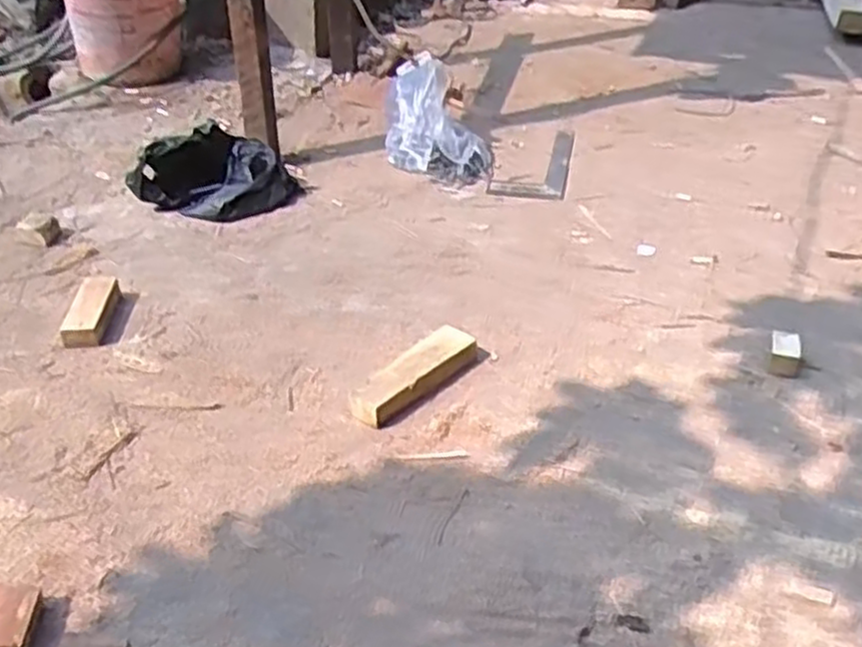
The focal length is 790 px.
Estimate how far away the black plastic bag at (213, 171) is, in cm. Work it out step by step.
Edges: (139, 155), (303, 191)
Physical span ≈ 33.0 cm
Span in pixels = √((303 − 139)² + (191 − 155)²) = 168 px
Depth = focal length × physical span / span in pixels = 790 × 33.0 / 168 = 155.2 cm
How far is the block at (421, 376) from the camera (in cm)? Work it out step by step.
Edges: (355, 418), (468, 333)
Physical span ≈ 20.3 cm
Span in pixels = √((468 − 355)² + (418 − 333)²) = 141 px
Depth = focal length × physical span / span in pixels = 790 × 20.3 / 141 = 113.7 cm
